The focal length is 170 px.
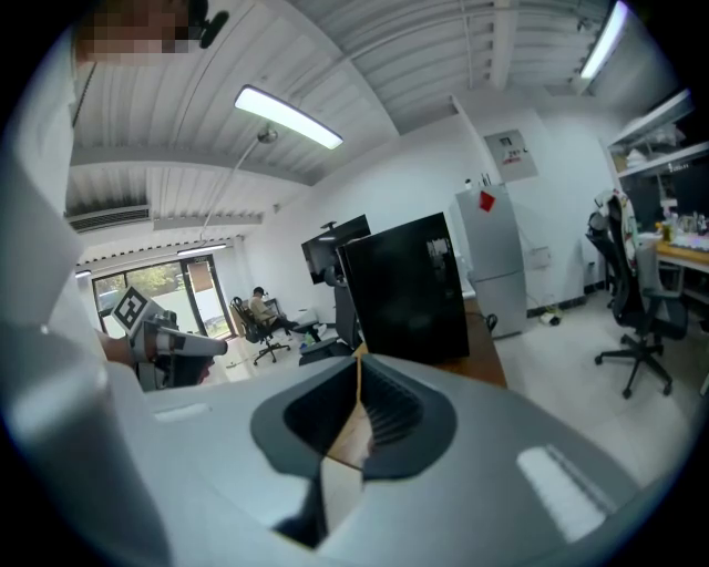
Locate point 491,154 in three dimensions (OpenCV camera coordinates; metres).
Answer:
(1.458, -1.332, 1.255)

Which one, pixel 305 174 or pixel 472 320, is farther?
pixel 305 174

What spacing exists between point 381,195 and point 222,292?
4901mm

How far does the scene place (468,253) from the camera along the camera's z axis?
1402mm

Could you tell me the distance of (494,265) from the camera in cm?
125.3

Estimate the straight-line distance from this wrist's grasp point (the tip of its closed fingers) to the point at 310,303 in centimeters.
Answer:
333.1

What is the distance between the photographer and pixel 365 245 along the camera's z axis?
52.8cm

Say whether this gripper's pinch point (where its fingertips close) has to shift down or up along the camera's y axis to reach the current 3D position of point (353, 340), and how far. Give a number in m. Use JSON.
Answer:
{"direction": "down", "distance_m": 0.410}

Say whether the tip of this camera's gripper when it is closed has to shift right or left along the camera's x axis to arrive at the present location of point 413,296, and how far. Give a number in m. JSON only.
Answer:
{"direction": "right", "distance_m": 0.180}

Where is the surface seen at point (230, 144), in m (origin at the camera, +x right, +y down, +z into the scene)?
(-1.458, -1.533, 1.329)

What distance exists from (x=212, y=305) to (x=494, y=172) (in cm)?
640.9

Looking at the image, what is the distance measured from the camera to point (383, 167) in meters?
2.080

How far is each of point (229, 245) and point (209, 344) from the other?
531.3cm

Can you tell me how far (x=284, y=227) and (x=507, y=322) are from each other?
387.4 centimetres

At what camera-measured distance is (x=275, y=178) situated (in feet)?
6.902

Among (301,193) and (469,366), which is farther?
(301,193)

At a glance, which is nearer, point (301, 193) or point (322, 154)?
point (322, 154)

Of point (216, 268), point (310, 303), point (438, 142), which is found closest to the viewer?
point (438, 142)

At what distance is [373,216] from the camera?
2.310m

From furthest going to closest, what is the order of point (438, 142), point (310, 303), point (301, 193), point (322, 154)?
1. point (310, 303)
2. point (301, 193)
3. point (322, 154)
4. point (438, 142)

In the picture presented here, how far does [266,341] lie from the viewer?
2.487 m

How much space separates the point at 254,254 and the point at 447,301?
4671 millimetres

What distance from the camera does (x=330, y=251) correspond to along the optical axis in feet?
7.611

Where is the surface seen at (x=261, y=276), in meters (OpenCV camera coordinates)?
(-2.478, -0.016, 3.984)

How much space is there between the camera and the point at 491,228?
119.9 centimetres

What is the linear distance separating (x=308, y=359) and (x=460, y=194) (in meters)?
1.997

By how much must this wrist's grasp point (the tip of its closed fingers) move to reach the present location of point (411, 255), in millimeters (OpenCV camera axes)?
(166, -116, 362)
